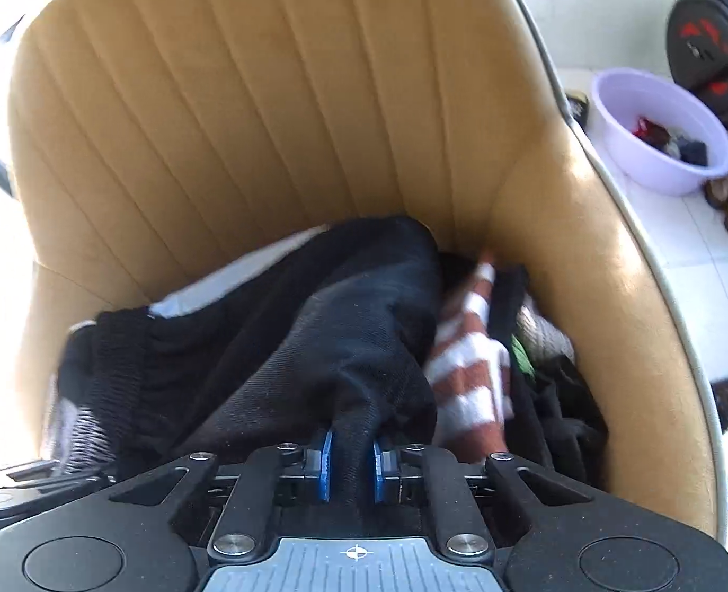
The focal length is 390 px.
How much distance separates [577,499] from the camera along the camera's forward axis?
6.5 centimetres

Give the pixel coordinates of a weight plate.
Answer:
(714,38)

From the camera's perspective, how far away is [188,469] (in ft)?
0.25

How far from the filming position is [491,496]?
7.8 centimetres

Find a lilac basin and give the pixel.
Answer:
(657,129)

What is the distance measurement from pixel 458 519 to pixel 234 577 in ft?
0.13

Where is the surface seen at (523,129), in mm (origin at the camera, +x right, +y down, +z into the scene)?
(94, -100, 205)

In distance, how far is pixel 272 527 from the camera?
6.1cm

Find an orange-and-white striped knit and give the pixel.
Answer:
(469, 367)

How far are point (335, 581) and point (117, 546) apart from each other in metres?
0.04

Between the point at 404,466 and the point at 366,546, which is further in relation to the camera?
the point at 404,466

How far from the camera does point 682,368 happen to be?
13.0cm

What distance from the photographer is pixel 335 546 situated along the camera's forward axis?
0.178ft

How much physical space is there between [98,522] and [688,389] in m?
0.20

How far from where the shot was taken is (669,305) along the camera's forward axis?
0.452ft

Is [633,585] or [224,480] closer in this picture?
[633,585]

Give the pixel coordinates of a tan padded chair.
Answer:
[264, 123]

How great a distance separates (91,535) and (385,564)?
1.95 inches

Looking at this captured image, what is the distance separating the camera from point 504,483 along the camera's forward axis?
7.3 cm

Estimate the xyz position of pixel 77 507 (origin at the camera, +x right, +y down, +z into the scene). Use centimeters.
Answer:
(-5.4, 3.8, 5.1)

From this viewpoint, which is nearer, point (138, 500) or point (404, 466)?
point (138, 500)
